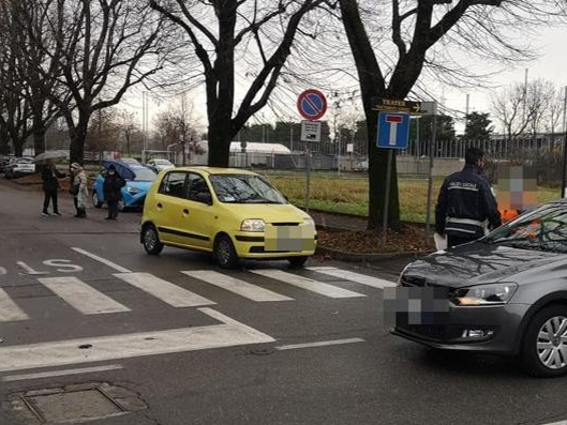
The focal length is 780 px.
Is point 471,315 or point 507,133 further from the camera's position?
point 507,133

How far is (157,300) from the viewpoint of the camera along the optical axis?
9526 millimetres

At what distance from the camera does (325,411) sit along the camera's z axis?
17.2 ft

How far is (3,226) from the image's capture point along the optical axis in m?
19.0

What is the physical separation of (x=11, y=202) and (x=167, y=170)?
15.4m

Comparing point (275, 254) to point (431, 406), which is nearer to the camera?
point (431, 406)

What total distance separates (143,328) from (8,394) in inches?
90.7

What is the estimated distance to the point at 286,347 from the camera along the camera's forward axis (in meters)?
7.13

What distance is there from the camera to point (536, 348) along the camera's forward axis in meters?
5.87

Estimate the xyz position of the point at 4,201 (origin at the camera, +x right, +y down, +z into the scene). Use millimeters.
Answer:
(-9670, -374, 28352)

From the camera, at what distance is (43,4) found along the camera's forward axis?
103 ft

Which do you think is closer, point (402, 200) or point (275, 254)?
point (275, 254)

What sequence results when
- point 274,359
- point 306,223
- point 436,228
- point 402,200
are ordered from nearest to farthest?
point 274,359 → point 436,228 → point 306,223 → point 402,200

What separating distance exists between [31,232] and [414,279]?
511 inches

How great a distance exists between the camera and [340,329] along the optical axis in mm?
7958

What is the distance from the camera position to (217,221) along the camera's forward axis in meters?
12.5

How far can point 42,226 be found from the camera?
19.2 m

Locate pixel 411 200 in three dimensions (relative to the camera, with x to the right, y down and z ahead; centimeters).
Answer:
(435, -40, 2637)

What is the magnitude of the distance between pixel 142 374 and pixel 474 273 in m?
2.72

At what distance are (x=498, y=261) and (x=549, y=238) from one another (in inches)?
27.5

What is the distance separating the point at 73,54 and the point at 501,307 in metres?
29.6

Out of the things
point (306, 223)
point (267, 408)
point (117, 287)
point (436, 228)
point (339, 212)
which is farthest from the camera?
point (339, 212)

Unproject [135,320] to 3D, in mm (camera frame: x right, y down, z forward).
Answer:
(-1529, 1128, 8328)
